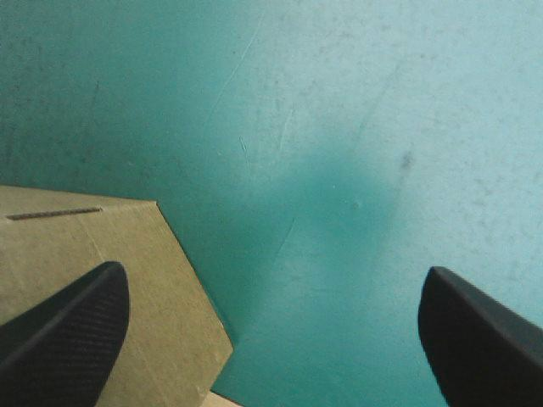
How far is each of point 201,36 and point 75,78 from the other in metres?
0.085

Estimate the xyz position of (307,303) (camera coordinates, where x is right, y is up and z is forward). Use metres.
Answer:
(0.022, -0.072, 0.253)

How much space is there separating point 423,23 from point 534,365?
0.659 ft

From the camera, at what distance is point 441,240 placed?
0.238m

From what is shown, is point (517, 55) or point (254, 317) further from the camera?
point (254, 317)

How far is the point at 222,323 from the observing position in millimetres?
263

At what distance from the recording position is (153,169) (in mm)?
262

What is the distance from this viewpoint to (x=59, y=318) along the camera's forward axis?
0.087m

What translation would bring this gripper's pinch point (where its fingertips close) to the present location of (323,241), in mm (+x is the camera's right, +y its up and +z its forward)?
(30, -2, 126)

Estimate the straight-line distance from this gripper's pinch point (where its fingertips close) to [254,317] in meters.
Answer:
0.146

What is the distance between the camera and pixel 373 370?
0.251m

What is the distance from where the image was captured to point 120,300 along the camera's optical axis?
0.115 m

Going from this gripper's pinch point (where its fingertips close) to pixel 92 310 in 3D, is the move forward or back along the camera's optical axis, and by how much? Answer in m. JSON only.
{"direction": "back", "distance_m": 0.023}

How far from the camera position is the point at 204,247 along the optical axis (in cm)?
26.0

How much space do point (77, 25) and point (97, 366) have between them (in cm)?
22.7

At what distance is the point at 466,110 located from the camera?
23.1cm

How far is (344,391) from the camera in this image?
0.834 ft

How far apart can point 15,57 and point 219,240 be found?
0.175m

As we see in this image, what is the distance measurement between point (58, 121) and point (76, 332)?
21.2 cm

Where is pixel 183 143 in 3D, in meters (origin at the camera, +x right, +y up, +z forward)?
(-0.053, 0.025, 0.257)

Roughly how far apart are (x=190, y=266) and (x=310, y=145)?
105 millimetres

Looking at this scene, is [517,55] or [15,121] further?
[15,121]

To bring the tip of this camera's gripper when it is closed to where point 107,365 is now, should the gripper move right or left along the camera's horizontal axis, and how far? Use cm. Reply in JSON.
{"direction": "left", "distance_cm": 4.3}

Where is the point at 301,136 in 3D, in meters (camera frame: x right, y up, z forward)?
(0.018, 0.028, 0.246)
